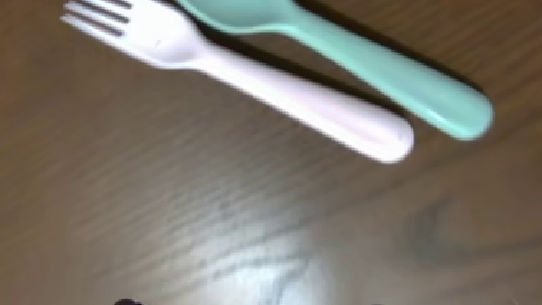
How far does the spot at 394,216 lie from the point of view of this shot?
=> Approx. 23 cm.
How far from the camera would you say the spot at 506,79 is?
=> Approx. 22 cm.
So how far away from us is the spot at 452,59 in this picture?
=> Approx. 21 cm.
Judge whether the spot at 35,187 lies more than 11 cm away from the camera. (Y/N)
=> Y.
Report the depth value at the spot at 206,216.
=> Approx. 23 cm.
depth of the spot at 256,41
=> Approx. 21 cm.
